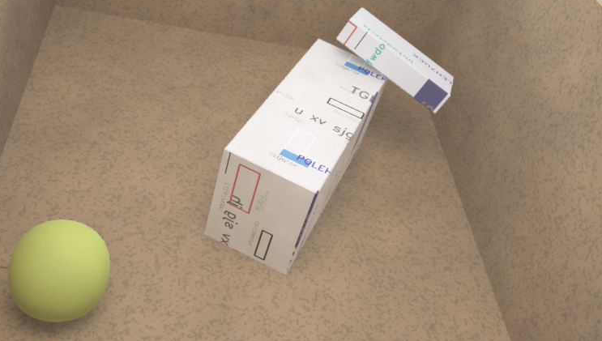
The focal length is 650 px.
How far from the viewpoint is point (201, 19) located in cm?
67.6

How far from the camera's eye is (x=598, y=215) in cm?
41.2

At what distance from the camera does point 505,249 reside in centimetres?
51.2

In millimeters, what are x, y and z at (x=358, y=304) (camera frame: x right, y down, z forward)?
(43, 99, 478)

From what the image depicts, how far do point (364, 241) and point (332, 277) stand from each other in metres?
0.050

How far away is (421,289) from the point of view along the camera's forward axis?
1.651 feet

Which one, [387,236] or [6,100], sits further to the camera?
[387,236]

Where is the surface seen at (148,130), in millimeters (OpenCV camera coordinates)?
(-130, -35, 555)

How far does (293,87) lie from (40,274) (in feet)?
0.751

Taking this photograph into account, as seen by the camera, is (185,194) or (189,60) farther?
(189,60)

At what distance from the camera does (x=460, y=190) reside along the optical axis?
23.47 inches

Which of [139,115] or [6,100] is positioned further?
[139,115]

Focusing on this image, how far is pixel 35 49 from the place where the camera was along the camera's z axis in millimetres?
576

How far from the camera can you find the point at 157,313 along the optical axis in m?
0.430

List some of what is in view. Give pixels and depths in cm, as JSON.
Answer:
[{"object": "box", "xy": [397, 59], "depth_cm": 52.6}]

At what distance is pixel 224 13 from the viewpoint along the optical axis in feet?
2.208

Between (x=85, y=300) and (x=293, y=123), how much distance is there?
0.605 ft

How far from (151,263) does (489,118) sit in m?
0.310
